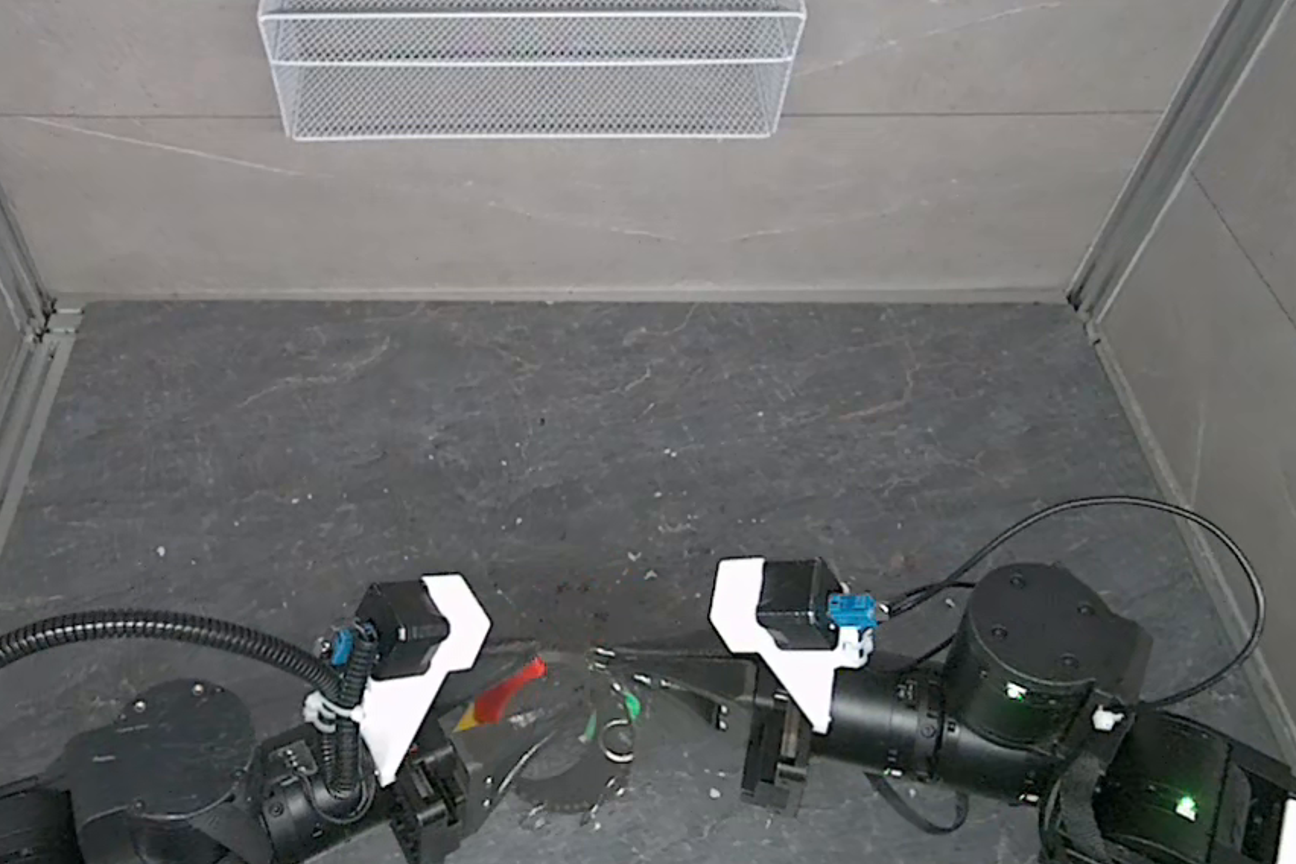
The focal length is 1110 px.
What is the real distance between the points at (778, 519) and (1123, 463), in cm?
35.8
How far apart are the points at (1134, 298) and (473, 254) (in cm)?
73.3
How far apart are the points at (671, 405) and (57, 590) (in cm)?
61.5
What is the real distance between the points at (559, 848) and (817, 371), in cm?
56.6
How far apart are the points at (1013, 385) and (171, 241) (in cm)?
91.1
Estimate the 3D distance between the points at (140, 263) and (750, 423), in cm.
69.2
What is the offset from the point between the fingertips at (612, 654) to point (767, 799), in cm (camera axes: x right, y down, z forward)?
7.0, 6.0, -3.6
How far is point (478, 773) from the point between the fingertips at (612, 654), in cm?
10.6
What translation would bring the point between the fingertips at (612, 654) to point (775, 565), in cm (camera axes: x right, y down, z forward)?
6.0, -6.0, -9.6
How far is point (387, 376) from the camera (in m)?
1.17
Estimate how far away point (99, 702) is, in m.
0.94
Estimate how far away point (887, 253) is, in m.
1.23
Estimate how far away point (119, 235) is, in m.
1.20
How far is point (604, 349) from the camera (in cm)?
118.6
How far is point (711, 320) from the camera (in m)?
1.22
